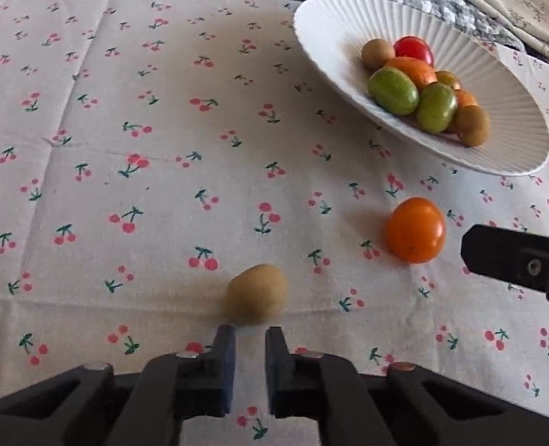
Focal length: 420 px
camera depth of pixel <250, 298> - 7 inches
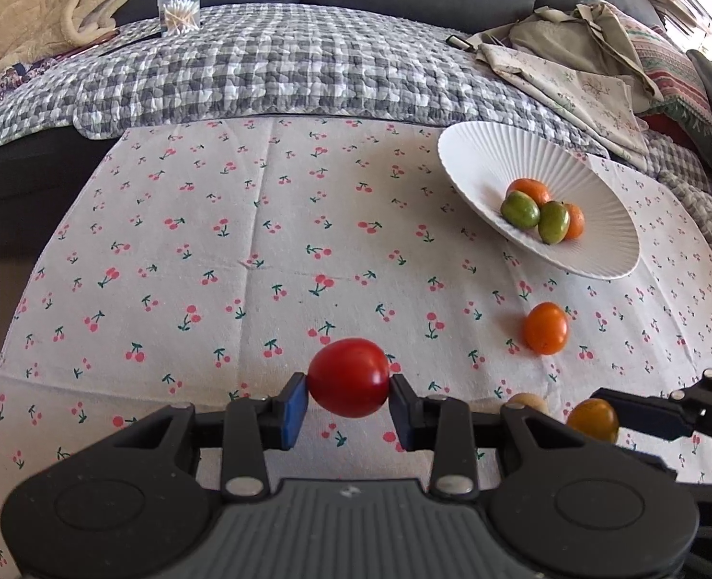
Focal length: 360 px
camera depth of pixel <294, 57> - 14 inches
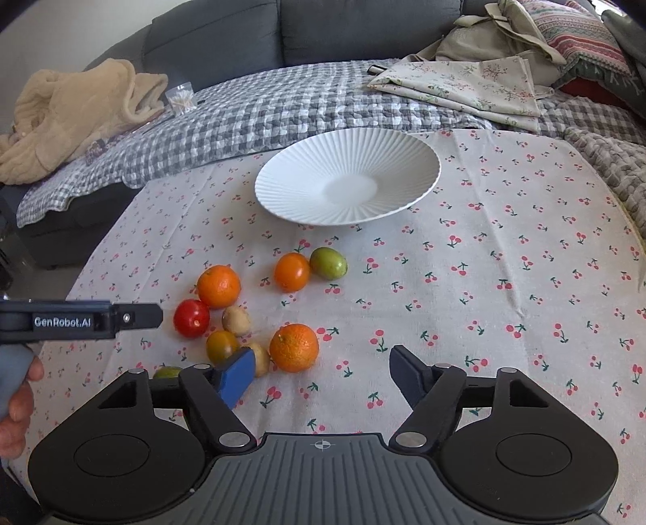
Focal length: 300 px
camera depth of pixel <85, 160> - 30 inches
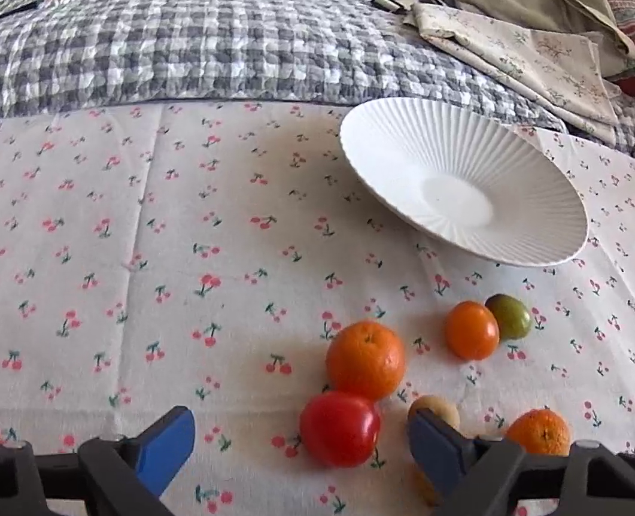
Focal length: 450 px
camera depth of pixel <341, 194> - 13 inches
